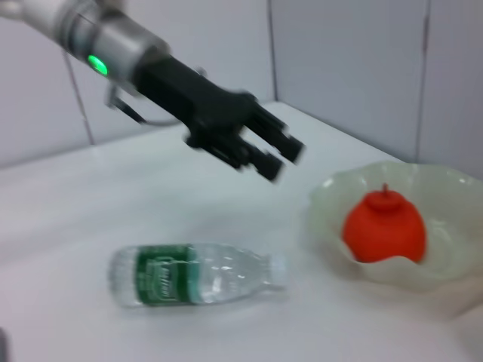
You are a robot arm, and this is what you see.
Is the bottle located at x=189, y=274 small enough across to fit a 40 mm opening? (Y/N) N
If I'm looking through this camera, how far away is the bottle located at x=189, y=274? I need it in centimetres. 44.2 cm
